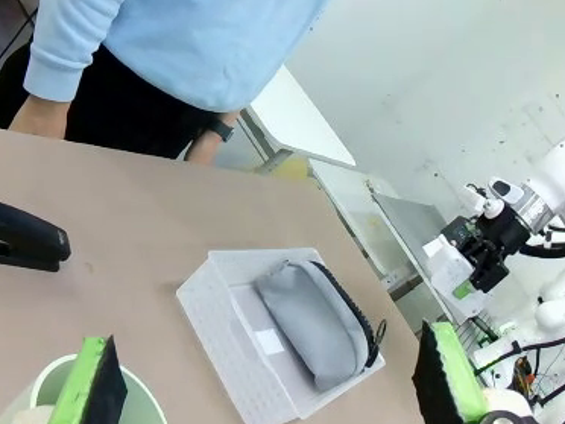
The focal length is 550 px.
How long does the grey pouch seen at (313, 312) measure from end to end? I'd guess 178mm.
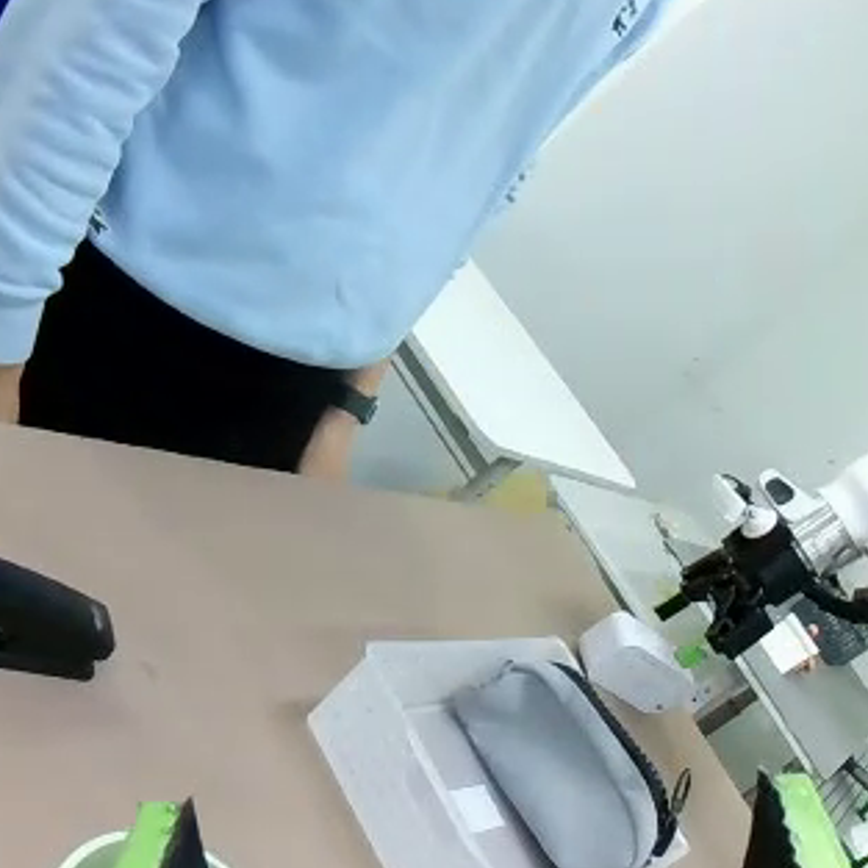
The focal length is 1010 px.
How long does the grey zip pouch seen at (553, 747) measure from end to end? I'd guess 178mm.
